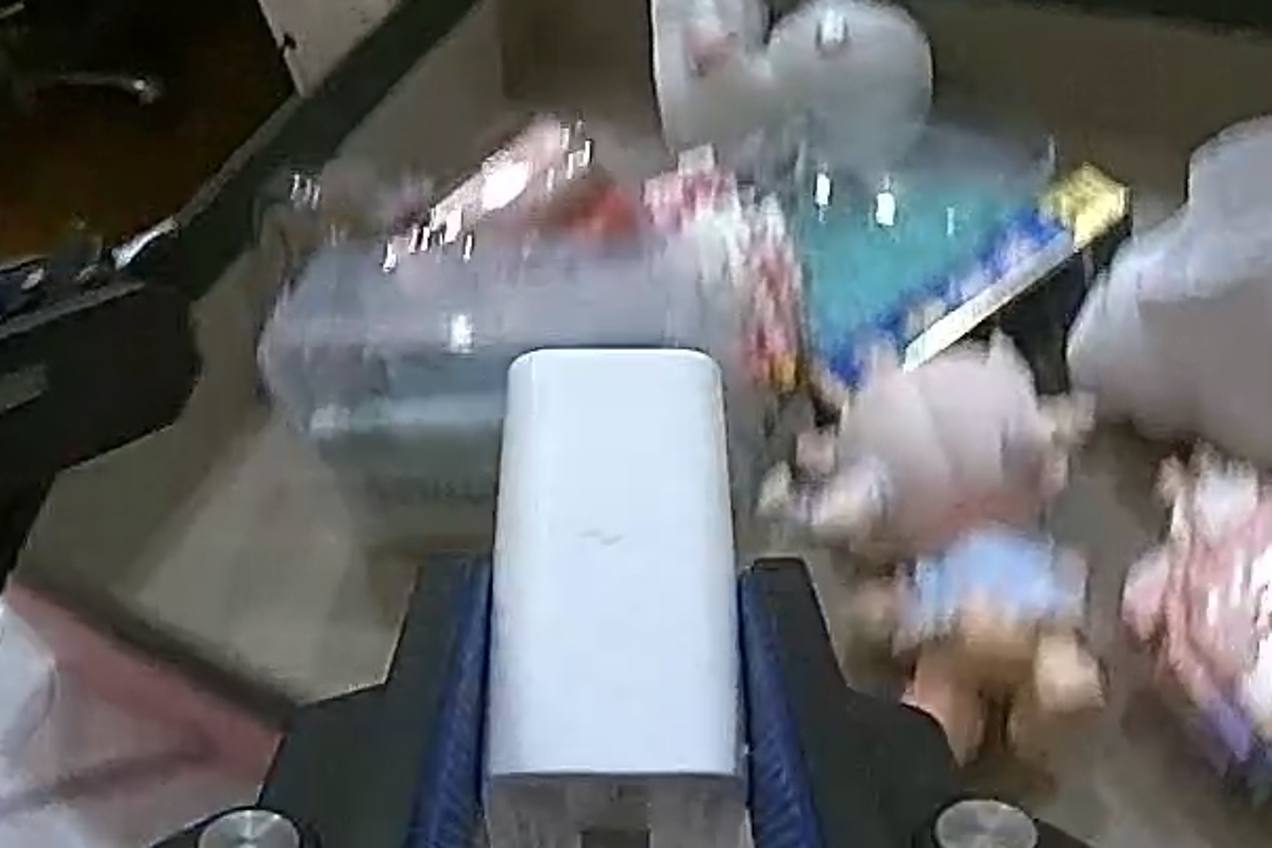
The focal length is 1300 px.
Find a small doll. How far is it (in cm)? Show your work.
Location: (948, 461)
Edge pixels: (864, 631), (1066, 479)
Span in the image = sqrt((1066 - 864)**2 + (631 - 479)**2) = 253 px
True span ~ 4.5 cm
Distance from the camera = focal length * true span / span in the image = 1300 * 4.5 / 253 = 23.1 cm
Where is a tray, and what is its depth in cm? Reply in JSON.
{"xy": [211, 546], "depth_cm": 29.1}
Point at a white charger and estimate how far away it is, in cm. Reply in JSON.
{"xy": [609, 583], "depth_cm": 11.6}
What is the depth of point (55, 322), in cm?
14.4
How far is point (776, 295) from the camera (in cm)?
25.8
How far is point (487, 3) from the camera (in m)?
0.379
